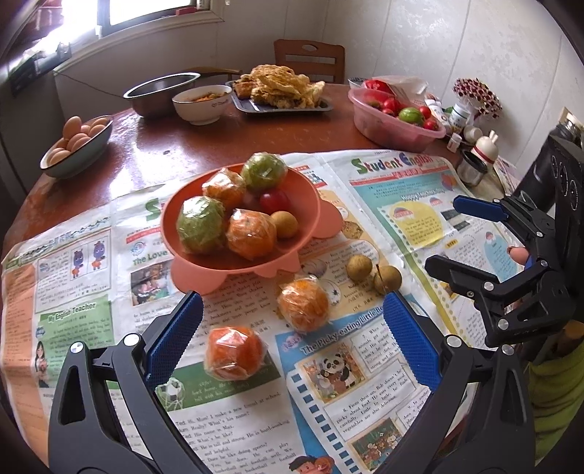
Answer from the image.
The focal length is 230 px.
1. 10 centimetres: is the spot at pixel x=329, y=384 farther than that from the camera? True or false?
True.
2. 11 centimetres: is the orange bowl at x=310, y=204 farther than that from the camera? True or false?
True.
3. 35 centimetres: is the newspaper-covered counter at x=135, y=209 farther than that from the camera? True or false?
False.
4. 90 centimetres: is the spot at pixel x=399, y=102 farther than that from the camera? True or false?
False.
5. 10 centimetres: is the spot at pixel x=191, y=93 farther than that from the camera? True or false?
True.
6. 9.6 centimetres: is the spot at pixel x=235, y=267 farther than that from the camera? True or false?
True.
